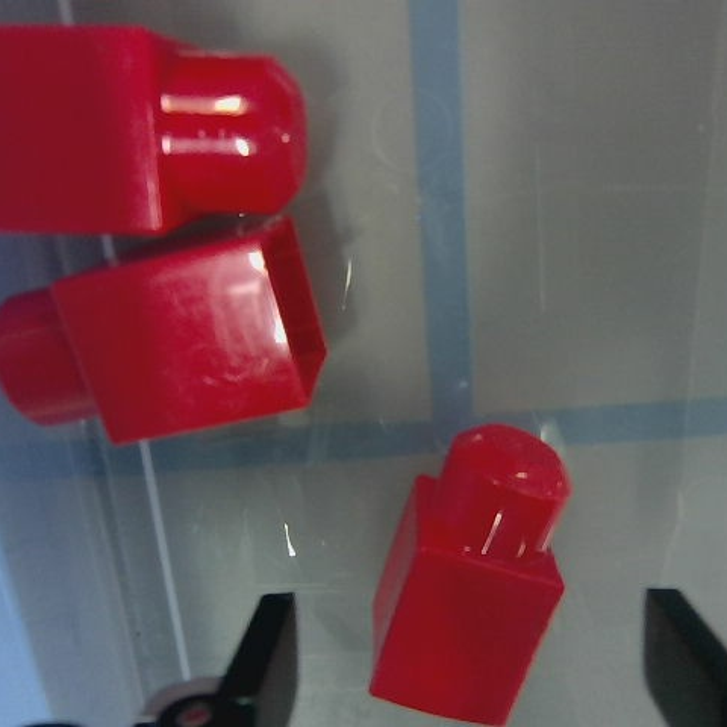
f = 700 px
Would you say the end effector should go up or down, in its camera view, to point directly at the red block @ (191,336)?
A: down
B: up
B: up
How much left-right adjustment before the fingers are lined up with the red block @ (191,336)?
A: right by 0.05 meters
B: left by 0.05 meters
B: left by 0.05 meters
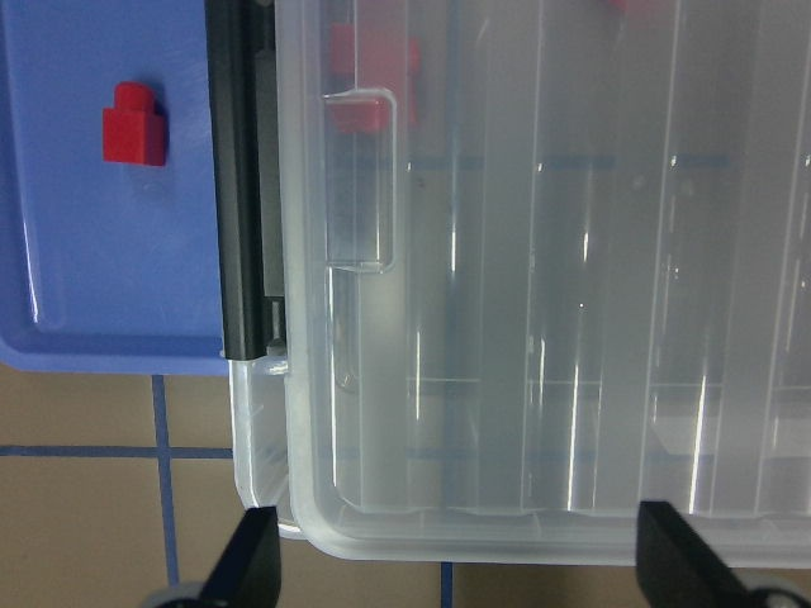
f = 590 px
Would you say the end effector should go up or down, in its camera view, to point directly at the red block @ (133,132)?
A: down
B: up
B: up
How much left-right adjustment before the fingers are lined up with the red block @ (133,132)?
A: left by 0.21 meters
B: right by 0.21 meters
A: left by 0.21 meters
